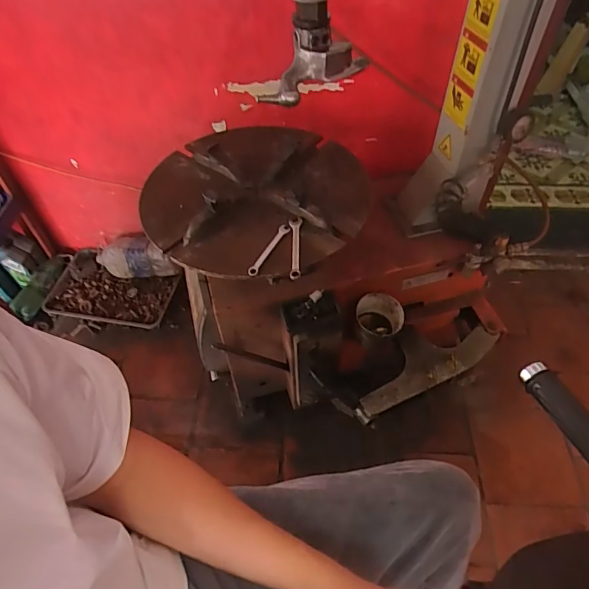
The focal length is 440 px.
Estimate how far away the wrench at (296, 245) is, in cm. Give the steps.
Edge pixels: (295, 220), (295, 279)
Real size parallel to the image plane ≈ 12.6 cm
Size in the image = 279 - 220 = 59 px
Distance = focal length · real size / size in the image = 440 · 12.6 / 59 = 94.0 cm
